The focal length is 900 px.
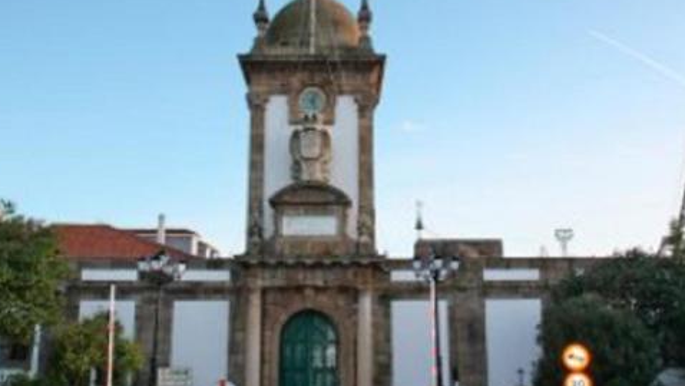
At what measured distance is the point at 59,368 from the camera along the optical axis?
90.0ft

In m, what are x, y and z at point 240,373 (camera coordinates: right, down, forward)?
(-3.35, 5.89, 29.51)

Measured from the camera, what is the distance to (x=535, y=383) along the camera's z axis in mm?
28110

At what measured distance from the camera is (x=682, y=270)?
28025mm

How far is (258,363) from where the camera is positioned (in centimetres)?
2916

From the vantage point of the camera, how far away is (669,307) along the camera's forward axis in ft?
90.7

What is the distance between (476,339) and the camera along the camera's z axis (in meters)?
30.1

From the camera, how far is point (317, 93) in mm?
31826

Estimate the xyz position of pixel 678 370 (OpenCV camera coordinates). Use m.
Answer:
(10.80, 5.71, 29.03)

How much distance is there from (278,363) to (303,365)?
2.65ft

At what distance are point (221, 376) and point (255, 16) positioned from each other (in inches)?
502

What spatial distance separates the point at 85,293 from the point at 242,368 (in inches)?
242

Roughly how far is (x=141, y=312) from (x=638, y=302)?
16189 mm

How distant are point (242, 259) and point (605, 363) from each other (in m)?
11.7

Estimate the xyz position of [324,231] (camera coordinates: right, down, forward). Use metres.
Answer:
(-0.60, 1.29, 30.11)

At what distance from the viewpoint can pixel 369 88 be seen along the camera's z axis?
3179 centimetres

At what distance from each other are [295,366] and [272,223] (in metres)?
4.81

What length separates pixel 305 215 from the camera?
30.2m
